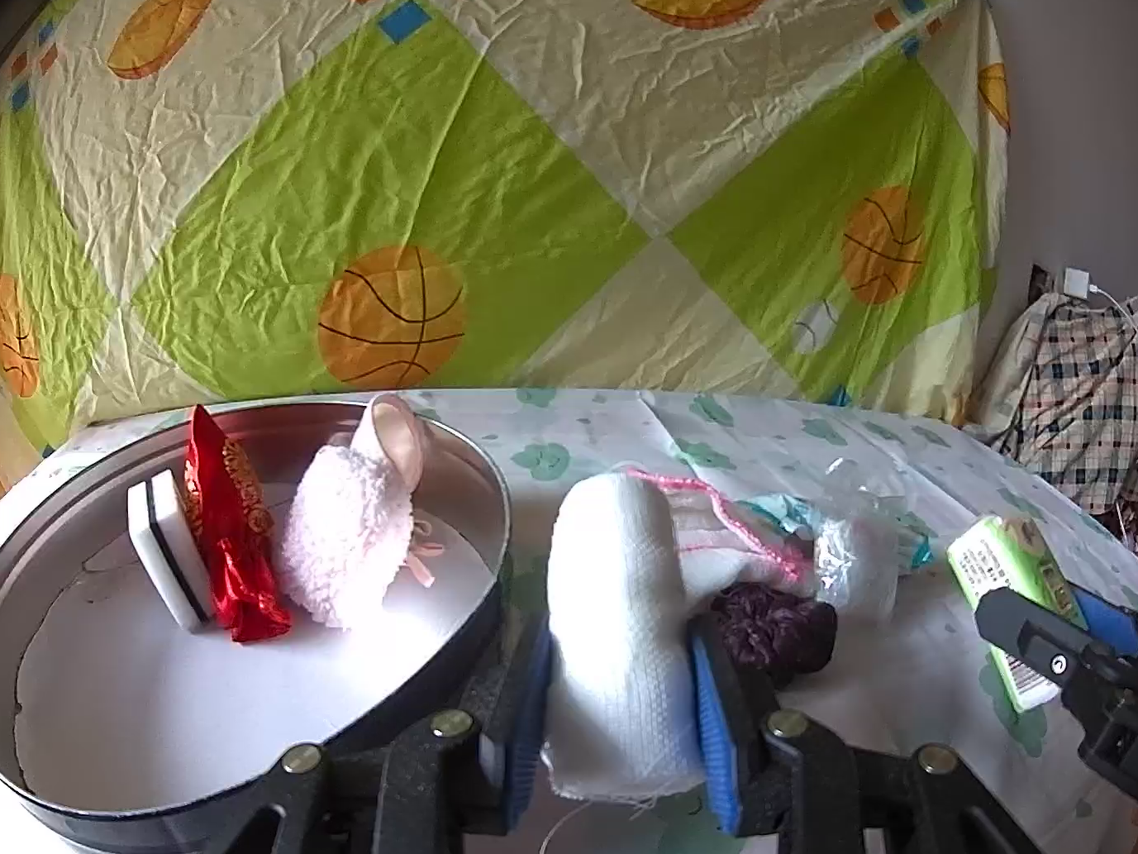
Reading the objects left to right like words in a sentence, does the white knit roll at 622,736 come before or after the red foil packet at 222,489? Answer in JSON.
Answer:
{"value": "after"}
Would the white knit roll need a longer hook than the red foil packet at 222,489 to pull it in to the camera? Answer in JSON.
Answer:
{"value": "no"}
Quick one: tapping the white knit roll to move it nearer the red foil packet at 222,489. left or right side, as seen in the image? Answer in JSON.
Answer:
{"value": "right"}
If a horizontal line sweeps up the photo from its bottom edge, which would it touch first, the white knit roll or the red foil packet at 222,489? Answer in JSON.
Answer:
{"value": "the white knit roll"}
